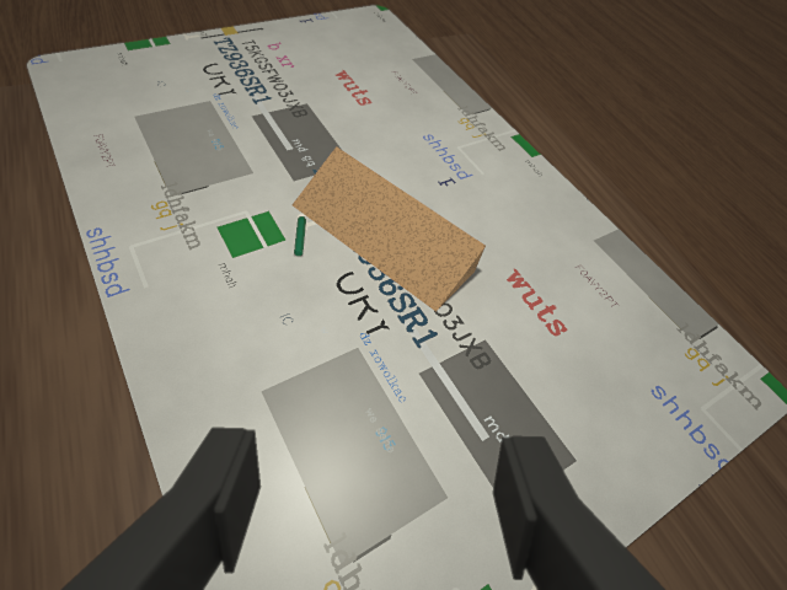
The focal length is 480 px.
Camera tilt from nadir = 35 deg
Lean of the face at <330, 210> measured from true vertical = 59 deg
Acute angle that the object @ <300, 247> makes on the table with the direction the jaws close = 87 deg
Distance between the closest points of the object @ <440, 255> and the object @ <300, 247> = 0.5 cm
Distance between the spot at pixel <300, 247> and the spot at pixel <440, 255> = 10.6 cm
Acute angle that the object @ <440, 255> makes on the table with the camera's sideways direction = 39 deg
